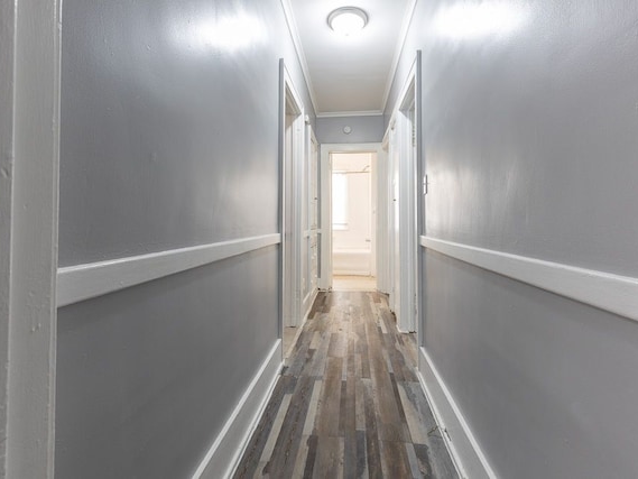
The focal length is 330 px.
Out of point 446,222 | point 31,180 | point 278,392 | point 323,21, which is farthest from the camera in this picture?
point 323,21

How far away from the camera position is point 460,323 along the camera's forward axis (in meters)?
1.30

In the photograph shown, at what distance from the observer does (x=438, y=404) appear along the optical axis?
1.52 m

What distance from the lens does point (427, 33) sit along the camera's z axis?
1.79 metres

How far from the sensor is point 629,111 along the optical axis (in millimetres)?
499

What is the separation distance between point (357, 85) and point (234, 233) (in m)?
2.75

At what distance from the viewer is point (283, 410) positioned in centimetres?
162

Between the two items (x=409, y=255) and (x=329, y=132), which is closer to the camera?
(x=409, y=255)

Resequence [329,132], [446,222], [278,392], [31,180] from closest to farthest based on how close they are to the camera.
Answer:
1. [31,180]
2. [446,222]
3. [278,392]
4. [329,132]

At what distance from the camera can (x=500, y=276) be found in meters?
0.95

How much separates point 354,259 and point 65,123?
588 centimetres

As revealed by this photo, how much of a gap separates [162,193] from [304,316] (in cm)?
250

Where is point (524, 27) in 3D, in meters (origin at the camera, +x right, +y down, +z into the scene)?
(0.51, -0.53, 0.80)

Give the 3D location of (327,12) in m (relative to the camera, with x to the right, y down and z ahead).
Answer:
(0.06, -1.56, 2.27)

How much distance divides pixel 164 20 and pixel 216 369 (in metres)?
1.03

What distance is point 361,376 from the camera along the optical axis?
1.97 m

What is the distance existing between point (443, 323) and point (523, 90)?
1061 mm

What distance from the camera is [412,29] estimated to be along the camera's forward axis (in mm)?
2197

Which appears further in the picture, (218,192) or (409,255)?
(409,255)

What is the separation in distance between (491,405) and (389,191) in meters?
2.59

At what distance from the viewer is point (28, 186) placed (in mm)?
390

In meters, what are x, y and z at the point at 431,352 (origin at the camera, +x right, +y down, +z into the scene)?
(0.61, 0.61, 1.75)

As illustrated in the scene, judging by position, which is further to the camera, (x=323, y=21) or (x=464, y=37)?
(x=323, y=21)
